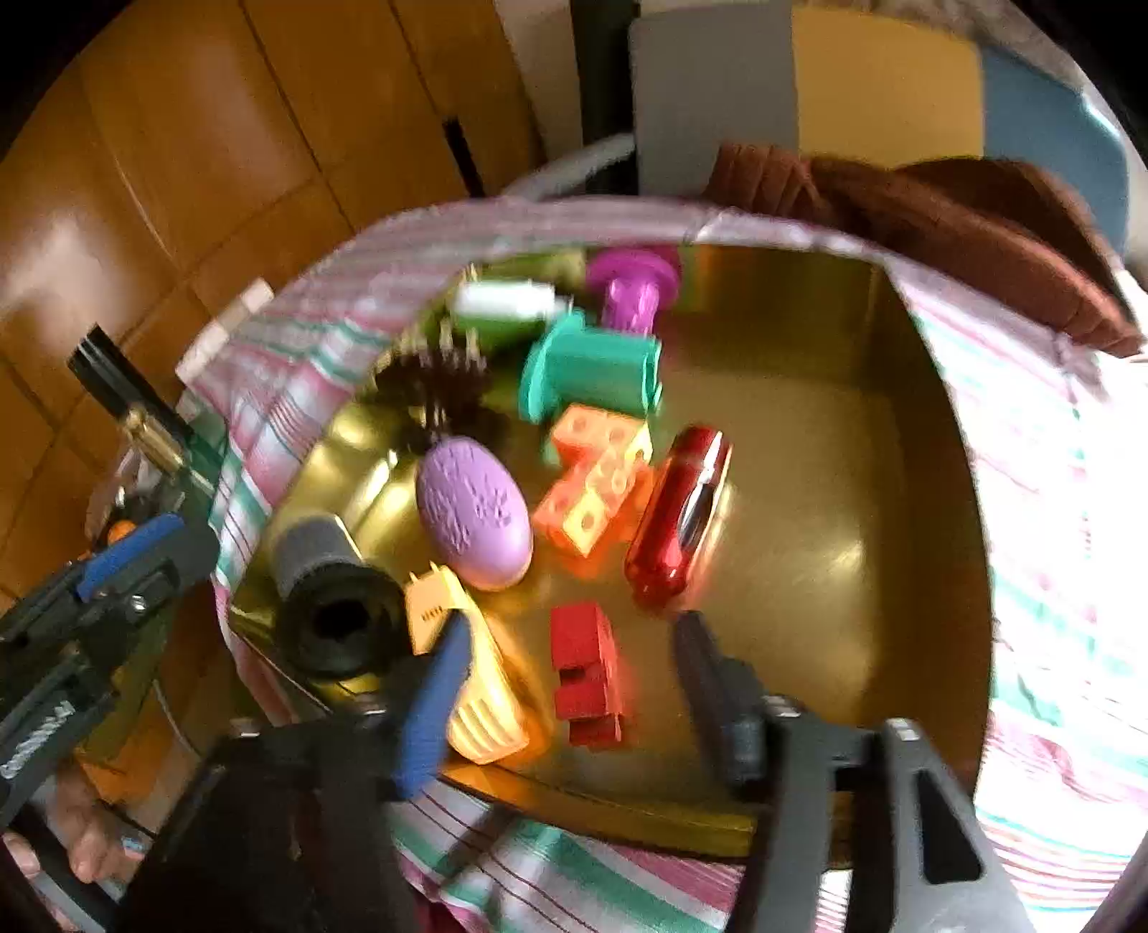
the on-screen vertical direction for getting the shiny red toy car at x=679, y=514 to the red block at x=585, y=672 is down
To place the gold tray at x=926, y=446 at the shiny red toy car at x=679, y=514, the robot would have to move it horizontally to the left in the image.
In image terms, the vertical direction the orange perforated block at x=596, y=485 must move to reach the red block at x=585, y=672 is down.
Moving the gold tray at x=926, y=446 over to the orange perforated block at x=596, y=485 requires a horizontal shift in the frame to the left.
